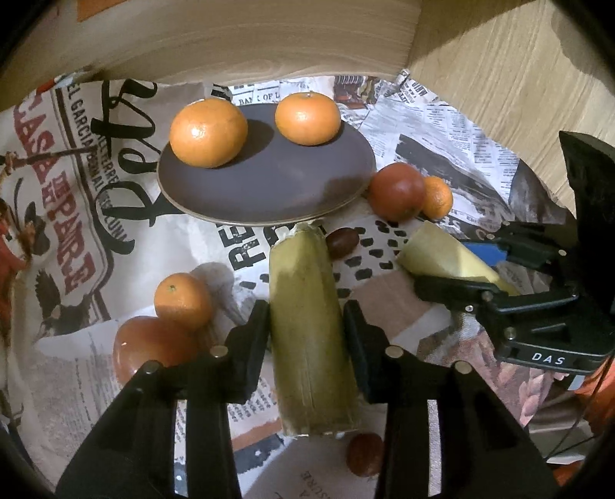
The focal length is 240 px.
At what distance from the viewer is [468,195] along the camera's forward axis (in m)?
0.217

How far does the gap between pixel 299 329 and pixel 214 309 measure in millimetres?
62

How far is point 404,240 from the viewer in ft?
0.570

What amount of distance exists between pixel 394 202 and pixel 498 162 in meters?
0.263

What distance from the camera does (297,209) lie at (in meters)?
0.162

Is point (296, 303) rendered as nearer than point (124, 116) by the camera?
Yes

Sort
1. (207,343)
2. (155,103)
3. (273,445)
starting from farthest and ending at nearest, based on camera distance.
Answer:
1. (155,103)
2. (207,343)
3. (273,445)

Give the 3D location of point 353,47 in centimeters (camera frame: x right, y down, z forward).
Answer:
(7.4, -32.3, 27.3)

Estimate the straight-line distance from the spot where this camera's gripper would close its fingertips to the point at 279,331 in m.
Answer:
0.032

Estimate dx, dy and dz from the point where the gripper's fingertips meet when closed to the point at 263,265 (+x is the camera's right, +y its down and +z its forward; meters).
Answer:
(-0.028, -0.023, 0.020)

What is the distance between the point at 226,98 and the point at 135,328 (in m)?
0.298

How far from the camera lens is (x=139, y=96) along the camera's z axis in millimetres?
157

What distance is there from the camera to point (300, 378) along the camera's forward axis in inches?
3.30

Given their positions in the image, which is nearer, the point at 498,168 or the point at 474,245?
the point at 474,245

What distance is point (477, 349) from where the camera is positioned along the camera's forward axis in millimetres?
121

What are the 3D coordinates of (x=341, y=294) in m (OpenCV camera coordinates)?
(0.021, 0.029, 0.143)

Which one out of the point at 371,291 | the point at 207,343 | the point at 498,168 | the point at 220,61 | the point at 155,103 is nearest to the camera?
the point at 207,343

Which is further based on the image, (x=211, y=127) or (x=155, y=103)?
(x=155, y=103)

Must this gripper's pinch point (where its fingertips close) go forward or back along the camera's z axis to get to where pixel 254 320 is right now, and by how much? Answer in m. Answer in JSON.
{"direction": "back", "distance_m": 0.031}

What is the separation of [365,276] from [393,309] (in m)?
0.028

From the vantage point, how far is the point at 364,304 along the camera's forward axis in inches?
5.50

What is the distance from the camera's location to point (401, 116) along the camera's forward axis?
1.059ft

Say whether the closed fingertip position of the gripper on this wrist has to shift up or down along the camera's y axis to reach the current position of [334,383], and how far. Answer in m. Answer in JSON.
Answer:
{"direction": "down", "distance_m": 0.018}

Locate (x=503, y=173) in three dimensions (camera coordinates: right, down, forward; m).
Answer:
(0.294, -0.112, 0.251)

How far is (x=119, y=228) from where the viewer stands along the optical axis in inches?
5.89

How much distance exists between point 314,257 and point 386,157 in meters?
0.172

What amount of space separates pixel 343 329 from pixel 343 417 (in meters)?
0.041
